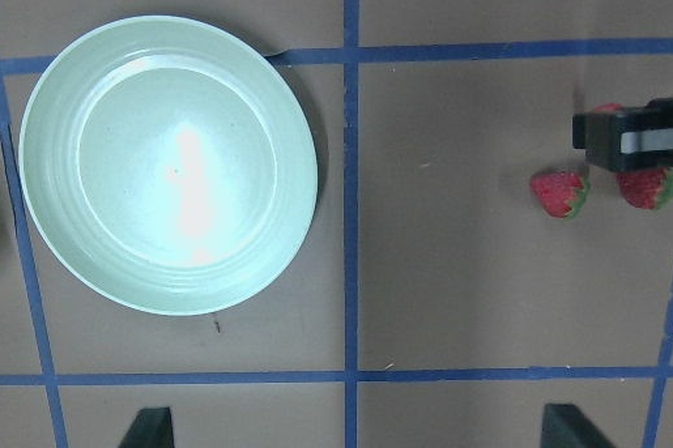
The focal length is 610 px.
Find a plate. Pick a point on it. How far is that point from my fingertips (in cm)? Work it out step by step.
Where the fingertips would meet: pixel (356, 416), depth ~ 15.9 cm
Plate: pixel (166, 156), depth ~ 41.6 cm
Ahead = object depth - fingertip depth = 41.6 - 15.9 = 25.7 cm
Right of the fingertips ~ -11.1 cm
Down from the fingertips ~ -11.5 cm
Straight-line distance = sqrt(ahead**2 + right**2 + down**2) = sqrt(25.7**2 + (-11.1)**2 + (-11.5)**2) = 30.3 cm
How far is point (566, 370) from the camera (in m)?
0.47
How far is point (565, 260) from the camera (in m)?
0.44
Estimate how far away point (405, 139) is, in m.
0.41
